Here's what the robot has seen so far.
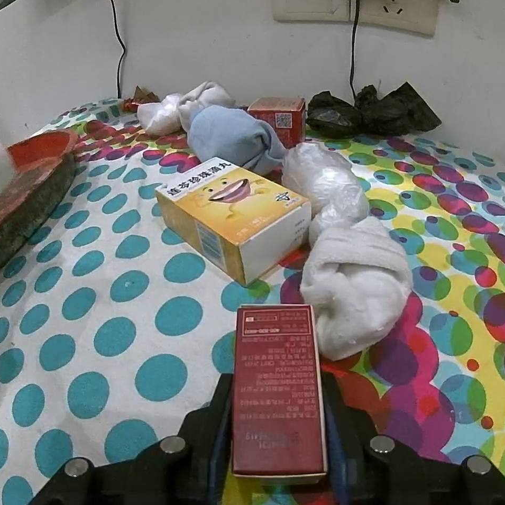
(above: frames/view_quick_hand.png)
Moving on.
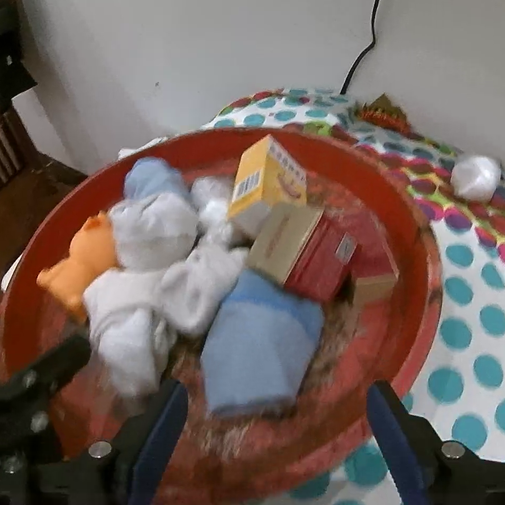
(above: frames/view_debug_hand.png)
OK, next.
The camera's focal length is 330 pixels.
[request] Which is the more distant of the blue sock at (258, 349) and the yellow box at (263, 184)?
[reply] the yellow box
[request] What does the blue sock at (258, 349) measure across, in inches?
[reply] roughly 2.2 inches
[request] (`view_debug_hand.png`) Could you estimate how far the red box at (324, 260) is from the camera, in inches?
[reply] roughly 6.9 inches
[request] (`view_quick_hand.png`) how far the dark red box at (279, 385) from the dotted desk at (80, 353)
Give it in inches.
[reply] roughly 4.4 inches
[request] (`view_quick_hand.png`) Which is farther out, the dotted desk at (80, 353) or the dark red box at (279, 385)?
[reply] the dotted desk
